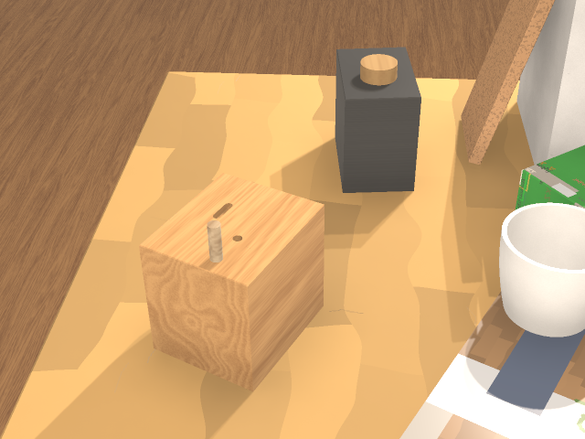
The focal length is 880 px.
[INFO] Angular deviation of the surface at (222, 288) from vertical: 0°
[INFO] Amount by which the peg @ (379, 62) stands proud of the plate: 1.1 centimeters
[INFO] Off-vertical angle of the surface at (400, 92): 89°
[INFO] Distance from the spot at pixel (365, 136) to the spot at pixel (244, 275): 20.1 centimeters
